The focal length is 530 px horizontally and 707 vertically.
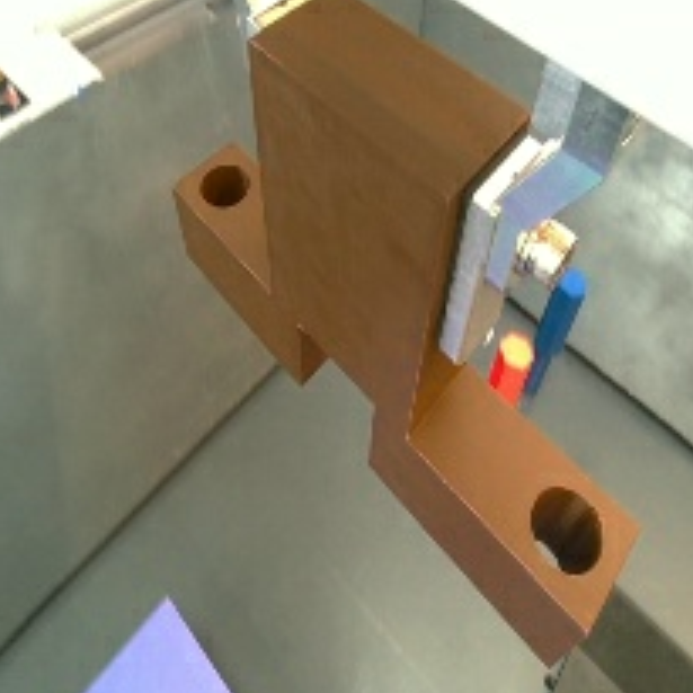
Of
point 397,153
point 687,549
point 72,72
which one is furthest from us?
point 72,72

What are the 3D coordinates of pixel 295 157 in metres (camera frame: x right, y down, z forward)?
(-0.013, -0.038, 0.140)

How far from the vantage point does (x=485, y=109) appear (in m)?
0.12

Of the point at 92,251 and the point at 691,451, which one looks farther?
the point at 691,451

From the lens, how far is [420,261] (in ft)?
0.40

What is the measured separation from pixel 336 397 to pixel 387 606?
0.445 ft

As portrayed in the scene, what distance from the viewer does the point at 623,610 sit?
338mm

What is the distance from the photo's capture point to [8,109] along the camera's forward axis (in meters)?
0.43

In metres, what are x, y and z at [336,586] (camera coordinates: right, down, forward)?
(-0.007, 0.126, 0.370)

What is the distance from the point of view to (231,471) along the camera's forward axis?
0.41 metres

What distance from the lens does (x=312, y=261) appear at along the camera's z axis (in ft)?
0.52

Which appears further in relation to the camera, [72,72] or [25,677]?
[72,72]

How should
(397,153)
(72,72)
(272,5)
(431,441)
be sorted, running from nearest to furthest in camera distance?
(397,153), (272,5), (431,441), (72,72)

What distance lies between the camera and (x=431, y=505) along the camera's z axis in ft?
0.58

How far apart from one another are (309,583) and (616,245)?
333 mm

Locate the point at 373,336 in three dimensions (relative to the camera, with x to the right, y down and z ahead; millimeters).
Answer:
(8, -2, 153)

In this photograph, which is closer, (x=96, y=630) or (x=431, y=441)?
(x=431, y=441)

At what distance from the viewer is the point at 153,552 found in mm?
375

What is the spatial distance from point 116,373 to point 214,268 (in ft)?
0.61

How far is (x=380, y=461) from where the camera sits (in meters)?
0.19

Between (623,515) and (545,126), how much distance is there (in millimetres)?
102

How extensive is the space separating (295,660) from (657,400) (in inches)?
13.03

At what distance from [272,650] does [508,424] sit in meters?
0.24
